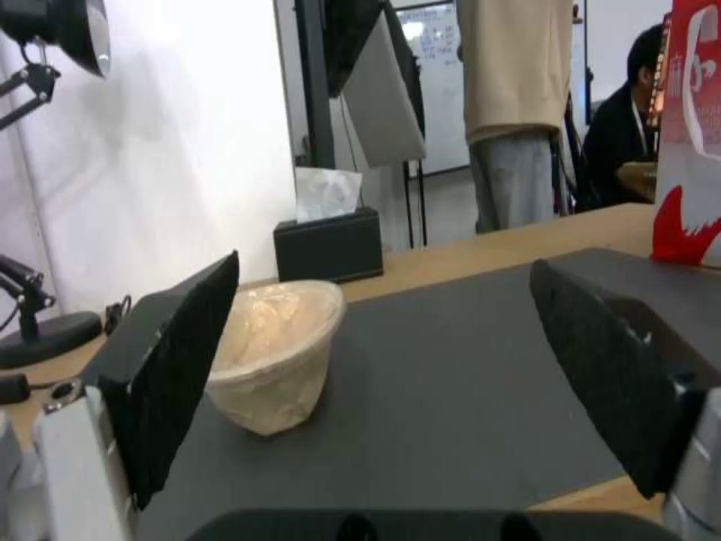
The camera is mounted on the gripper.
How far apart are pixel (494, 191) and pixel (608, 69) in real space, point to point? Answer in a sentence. The straight-line distance between pixel (494, 191) and pixel (608, 69) is 100.0 in.
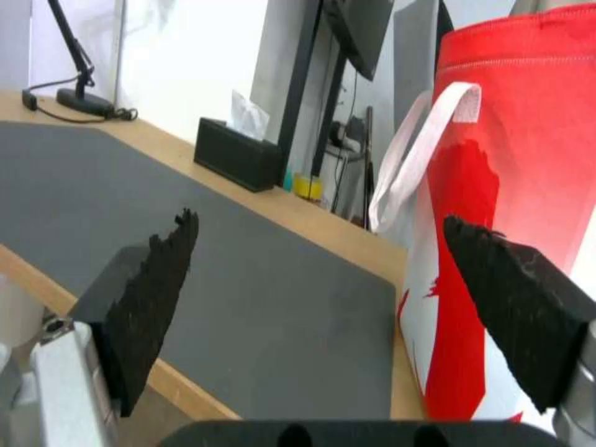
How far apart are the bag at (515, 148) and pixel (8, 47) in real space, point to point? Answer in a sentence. The straight-line distance between the bag at (515, 148) and pixel (8, 47) is 62.9 in.
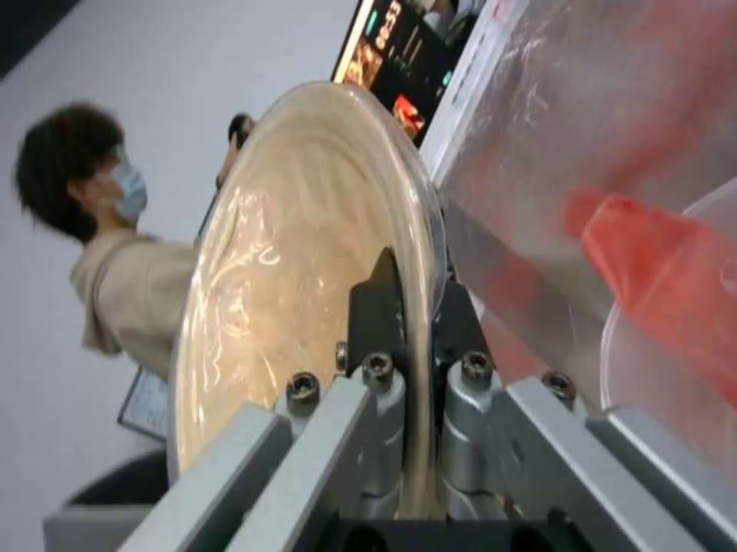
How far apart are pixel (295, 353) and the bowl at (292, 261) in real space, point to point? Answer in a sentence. The straight-line distance between pixel (295, 353) and the bowl at (292, 261) is 1.4 in.
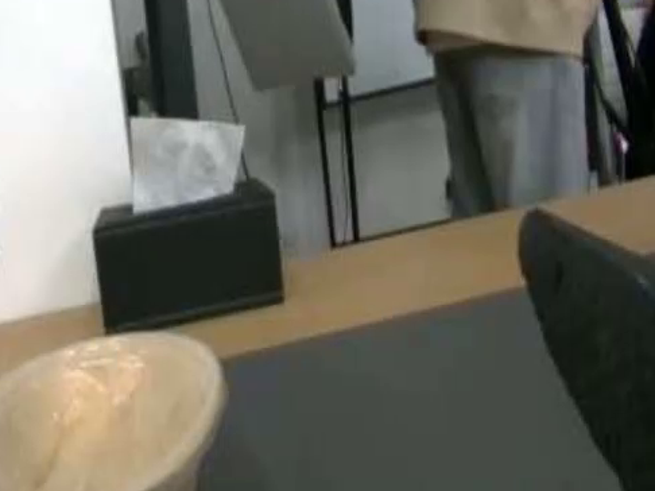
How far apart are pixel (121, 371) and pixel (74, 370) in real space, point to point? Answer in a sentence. The straight-line distance between pixel (121, 371) and pixel (74, 370) is 1.3 in.
